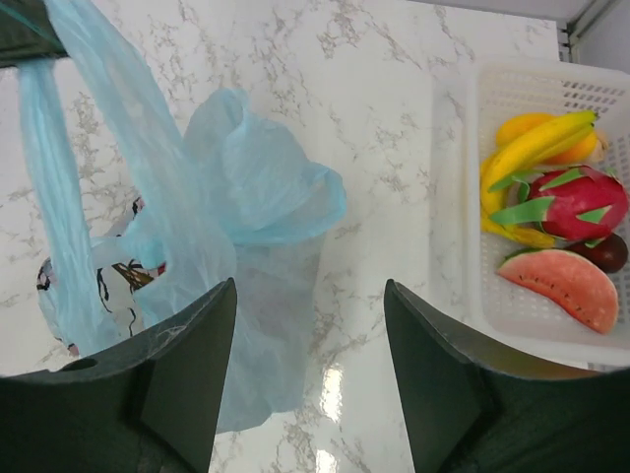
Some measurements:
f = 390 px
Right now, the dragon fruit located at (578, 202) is 41.7 centimeters from the gripper tips.
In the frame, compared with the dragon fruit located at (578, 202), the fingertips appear lower.
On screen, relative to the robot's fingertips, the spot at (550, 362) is lower.
